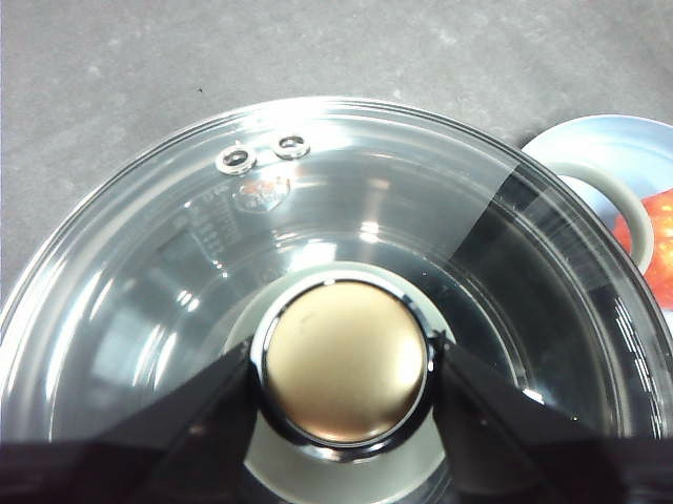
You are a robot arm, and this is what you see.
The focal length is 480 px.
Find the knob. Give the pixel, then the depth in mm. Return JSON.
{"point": [345, 362], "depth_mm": 107}
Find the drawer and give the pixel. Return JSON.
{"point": null}
